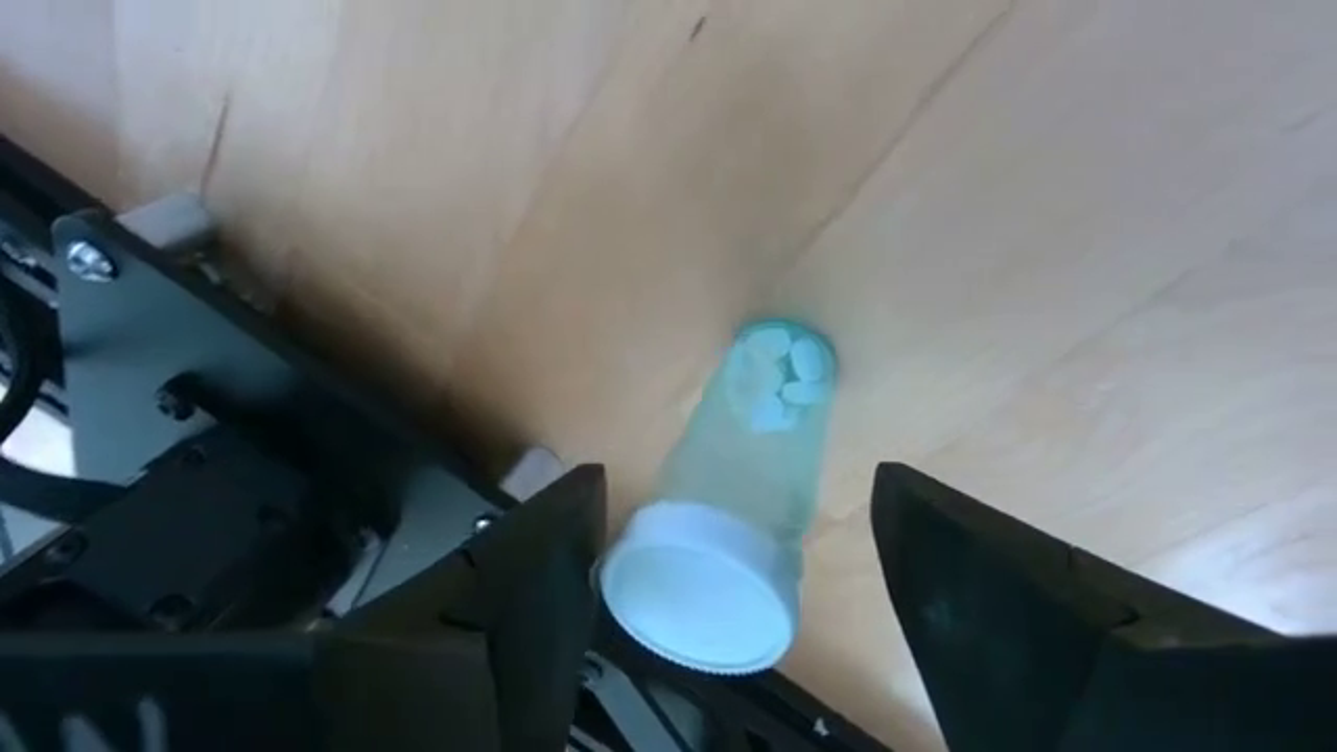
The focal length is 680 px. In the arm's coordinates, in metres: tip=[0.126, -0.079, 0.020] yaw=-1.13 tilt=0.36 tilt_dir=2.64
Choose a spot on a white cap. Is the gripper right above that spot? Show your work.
White cap: at (698, 575)
Where the gripper would land: (736, 501)
Gap right in the picture ≈ 0.001 m
Gap up in the picture ≈ 0.006 m, ignoring height (the point only appears below the landing spot because of the viewpoint)
Picture right, in the arm's axes = (cos(yaw), sin(yaw)) = (cos(-1.13), sin(-1.13)) = (0.427, -0.904)
Picture up, in the arm's axes = (-sin(yaw), cos(yaw)) = (0.904, 0.427)
Move = gap right × picture right + gap up × picture up = 0.001 × (0.427, -0.904) + 0.006 × (0.904, 0.427) = (0.006, 0.002) m
Target = tip + move = (0.126, -0.079) + (0.006, 0.002) = (0.132, -0.077) m
Length of the move = √(0.006² + 0.002²) = 0.006 m
Lined up (within 0.02 m)? 0.006 < 0.02, so yes
